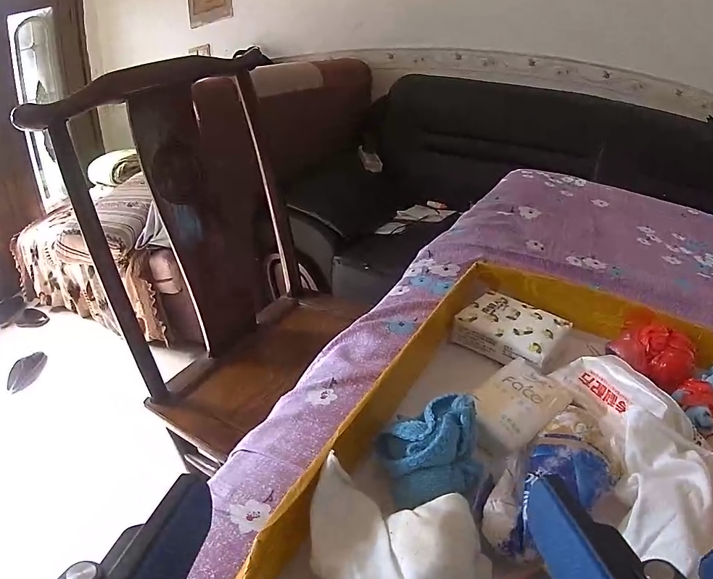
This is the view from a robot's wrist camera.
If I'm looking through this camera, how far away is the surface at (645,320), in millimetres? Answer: 282 millimetres.
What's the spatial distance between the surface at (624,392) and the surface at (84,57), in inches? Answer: 136.3 inches.
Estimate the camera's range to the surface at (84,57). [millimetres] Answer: 2397 millimetres.
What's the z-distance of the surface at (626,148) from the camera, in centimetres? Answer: 128.5 centimetres.
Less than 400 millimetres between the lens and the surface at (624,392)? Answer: Yes.
